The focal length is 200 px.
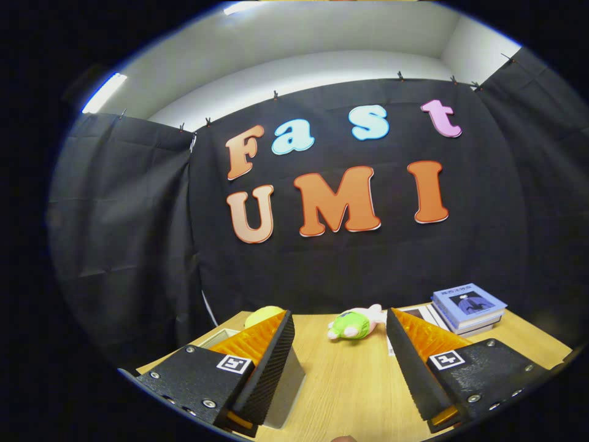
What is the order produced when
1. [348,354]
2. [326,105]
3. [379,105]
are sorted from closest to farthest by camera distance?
1. [348,354]
2. [379,105]
3. [326,105]

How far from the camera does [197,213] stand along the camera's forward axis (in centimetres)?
116.5

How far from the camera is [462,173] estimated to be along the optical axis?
643 millimetres

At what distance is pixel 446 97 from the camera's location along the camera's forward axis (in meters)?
0.659

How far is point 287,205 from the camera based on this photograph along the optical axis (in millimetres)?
947

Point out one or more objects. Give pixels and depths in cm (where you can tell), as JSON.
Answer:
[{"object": "flat printed sheet", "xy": [425, 314], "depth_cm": 47.2}, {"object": "wooden table", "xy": [345, 380]}]

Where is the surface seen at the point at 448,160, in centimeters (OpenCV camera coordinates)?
(67.1, -33.1, 67.1)

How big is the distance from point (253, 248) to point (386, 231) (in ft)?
2.135

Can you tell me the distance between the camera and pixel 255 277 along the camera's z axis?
3.264ft

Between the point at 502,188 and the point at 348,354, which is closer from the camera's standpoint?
the point at 348,354

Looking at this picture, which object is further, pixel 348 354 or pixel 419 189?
pixel 419 189

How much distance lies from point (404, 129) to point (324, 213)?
1.999 ft

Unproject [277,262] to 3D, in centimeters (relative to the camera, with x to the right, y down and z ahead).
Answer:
(-8.6, 22.5, 95.0)

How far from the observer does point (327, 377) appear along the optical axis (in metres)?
0.337

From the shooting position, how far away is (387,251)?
29.99 inches

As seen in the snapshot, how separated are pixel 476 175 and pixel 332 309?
992 millimetres

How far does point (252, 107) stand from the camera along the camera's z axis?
1.123 meters

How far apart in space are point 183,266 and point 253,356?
1.149 m
